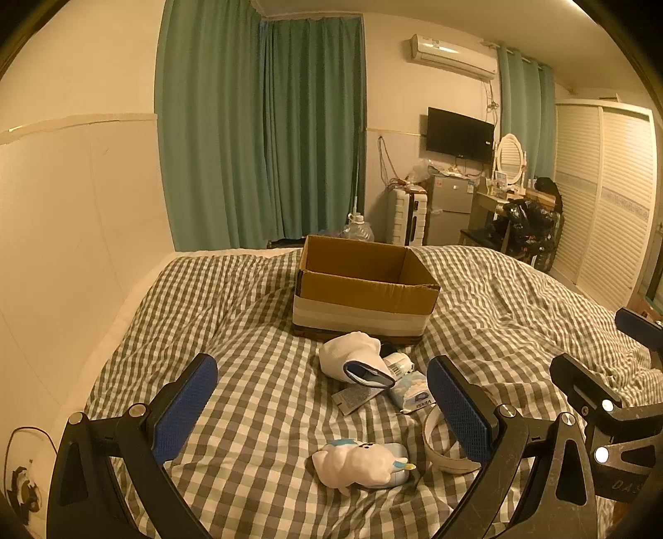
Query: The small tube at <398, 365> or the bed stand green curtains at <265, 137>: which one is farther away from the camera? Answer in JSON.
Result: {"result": "bed stand green curtains"}
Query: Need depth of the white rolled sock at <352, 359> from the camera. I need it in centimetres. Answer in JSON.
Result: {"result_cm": 26}
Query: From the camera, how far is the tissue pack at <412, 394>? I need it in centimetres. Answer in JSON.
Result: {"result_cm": 26}
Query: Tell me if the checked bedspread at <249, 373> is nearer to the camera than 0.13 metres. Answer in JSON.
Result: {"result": false}
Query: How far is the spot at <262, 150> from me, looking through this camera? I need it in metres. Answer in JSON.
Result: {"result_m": 1.98}
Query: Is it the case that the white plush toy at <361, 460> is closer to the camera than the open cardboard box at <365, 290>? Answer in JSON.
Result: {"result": true}
